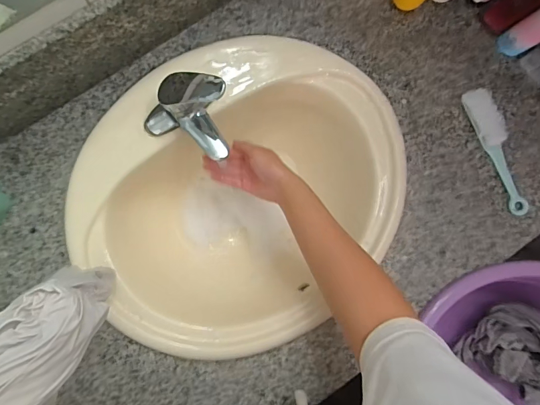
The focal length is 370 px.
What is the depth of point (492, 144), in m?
0.57
